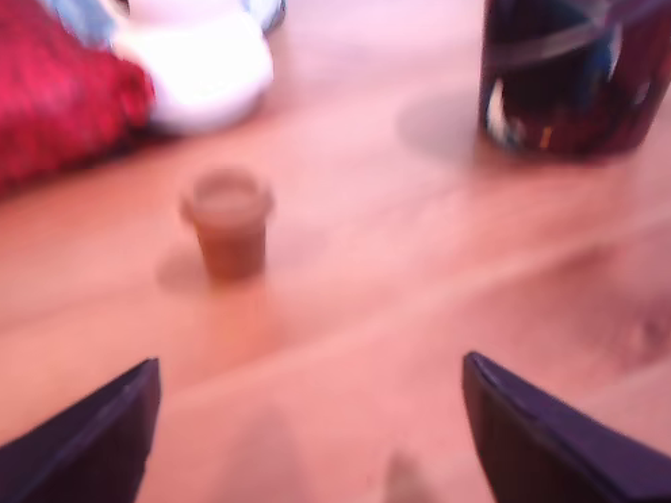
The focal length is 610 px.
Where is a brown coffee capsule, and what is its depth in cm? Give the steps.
Pixel: (227, 203)
Edge pixels: (212, 172), (257, 272)
Span in the image = √((257 − 212)² + (272 − 172)²) = 110 px
True span ≈ 3.6 cm
Distance = focal length × true span ÷ span in the image = 610 × 3.6 ÷ 110 = 20.0 cm
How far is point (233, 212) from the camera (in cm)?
18.5
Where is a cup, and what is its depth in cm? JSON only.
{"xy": [594, 3], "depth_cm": 20.6}
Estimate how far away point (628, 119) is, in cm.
23.6
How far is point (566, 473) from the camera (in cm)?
8.6
